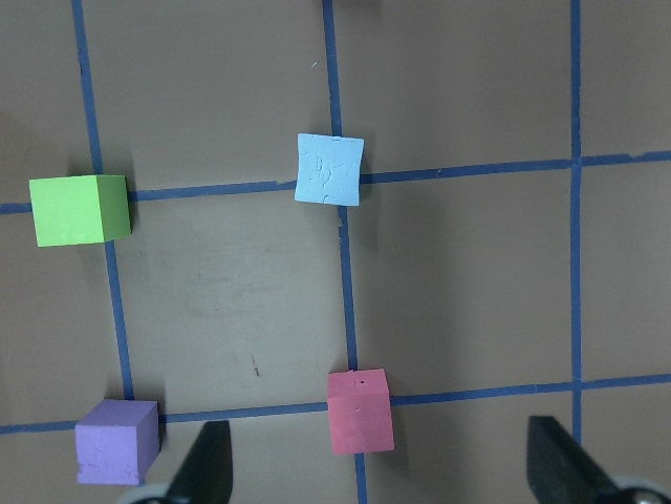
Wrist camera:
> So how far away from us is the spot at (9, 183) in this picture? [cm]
About 48.5 cm
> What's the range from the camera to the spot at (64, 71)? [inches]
About 18.5 in
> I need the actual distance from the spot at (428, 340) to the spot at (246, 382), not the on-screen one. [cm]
About 19.9 cm
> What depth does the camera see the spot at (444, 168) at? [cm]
About 49.1 cm
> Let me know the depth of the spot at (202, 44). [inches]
About 18.5 in
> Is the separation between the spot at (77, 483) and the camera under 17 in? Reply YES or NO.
NO
